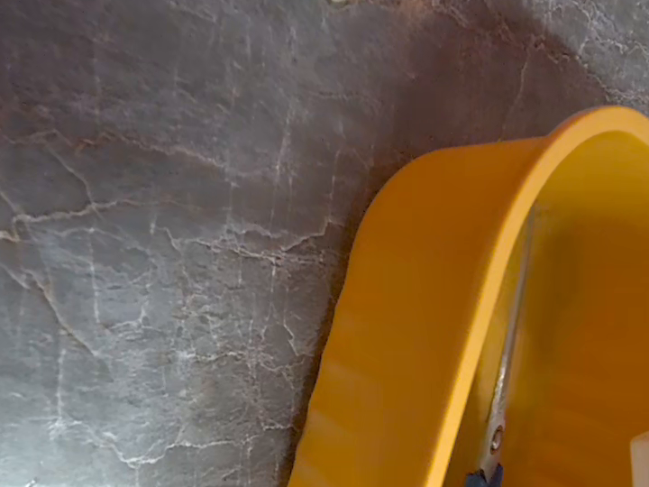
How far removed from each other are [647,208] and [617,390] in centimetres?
8.1

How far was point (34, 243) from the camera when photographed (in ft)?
0.462

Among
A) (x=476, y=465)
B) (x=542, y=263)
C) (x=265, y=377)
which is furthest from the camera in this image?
(x=542, y=263)

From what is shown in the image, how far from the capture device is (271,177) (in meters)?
0.183

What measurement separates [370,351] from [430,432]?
0.035 metres

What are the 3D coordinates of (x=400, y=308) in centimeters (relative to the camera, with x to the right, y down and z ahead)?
(2.0, 1.8, 16.8)

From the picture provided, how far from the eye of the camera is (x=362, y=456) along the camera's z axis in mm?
165

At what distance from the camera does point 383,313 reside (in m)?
0.175

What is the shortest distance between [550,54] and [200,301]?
6.79 inches

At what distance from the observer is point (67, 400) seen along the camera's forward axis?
0.148m

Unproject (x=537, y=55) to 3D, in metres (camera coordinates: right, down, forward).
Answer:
(0.080, -0.065, 0.256)

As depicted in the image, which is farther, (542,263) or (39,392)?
(542,263)

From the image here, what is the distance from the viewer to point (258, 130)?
17.8 cm

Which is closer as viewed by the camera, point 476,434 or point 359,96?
point 359,96

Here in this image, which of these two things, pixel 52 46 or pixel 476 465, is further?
pixel 476 465

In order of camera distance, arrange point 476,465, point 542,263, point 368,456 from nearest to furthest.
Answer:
point 368,456
point 476,465
point 542,263

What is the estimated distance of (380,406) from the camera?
0.538ft

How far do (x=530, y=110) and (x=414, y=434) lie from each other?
152 mm

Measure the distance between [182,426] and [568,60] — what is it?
0.676ft

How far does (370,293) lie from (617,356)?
0.147 metres

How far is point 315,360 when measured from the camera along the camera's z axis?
0.661 feet

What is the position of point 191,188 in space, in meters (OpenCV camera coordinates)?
(-0.037, -0.013, 0.166)

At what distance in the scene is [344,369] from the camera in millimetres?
183
